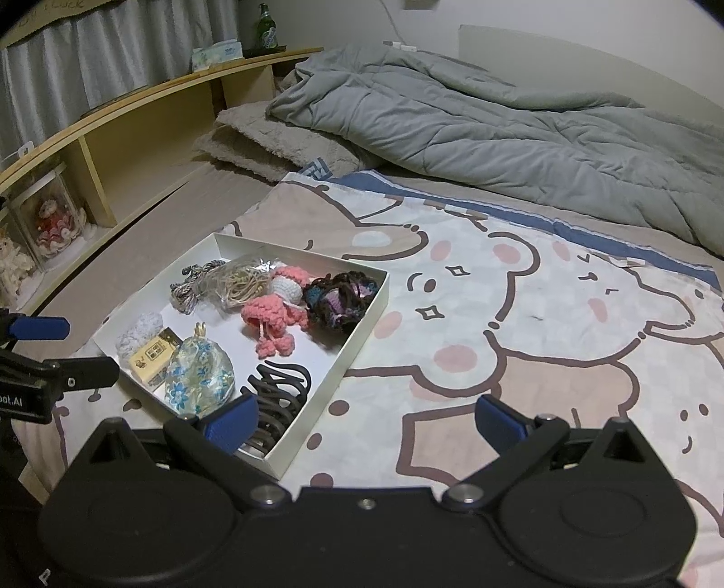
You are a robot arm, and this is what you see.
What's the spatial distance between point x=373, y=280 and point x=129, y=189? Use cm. approx 88.0 centimeters
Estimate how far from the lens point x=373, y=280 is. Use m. Maybe 0.407 meters.
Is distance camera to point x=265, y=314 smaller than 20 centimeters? No
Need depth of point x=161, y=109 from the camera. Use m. Estimated at 0.792 meters.
